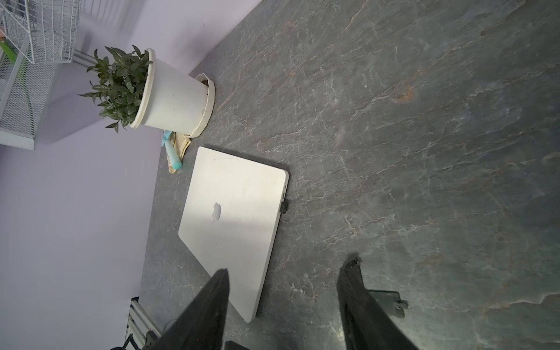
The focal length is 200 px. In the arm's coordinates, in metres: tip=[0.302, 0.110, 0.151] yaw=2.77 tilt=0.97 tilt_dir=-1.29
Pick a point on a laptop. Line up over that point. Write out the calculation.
Laptop: at (236, 194)
Going straight down, the gripper lands at: (375, 252)
Gap right in the picture ≈ -0.231 m
Gap up in the picture ≈ 0.073 m
Picture right, in the arm's axes = (cos(yaw), sin(yaw)) = (cos(2.77), sin(2.77)) = (-0.932, 0.363)
Picture up, in the arm's axes = (-sin(yaw), cos(yaw)) = (-0.363, -0.932)
Move = gap right * picture right + gap up * picture up = -0.231 * (-0.932, 0.363) + 0.073 * (-0.363, -0.932) = (0.189, -0.152) m
New position = tip + move = (0.302, 0.110) + (0.189, -0.152) = (0.491, -0.042) m
Length of the move = sqrt(0.189^2 + (-0.152)^2) = 0.243 m
Lined up to begin with (within 0.02 m)? 0.243 >= 0.02, so no
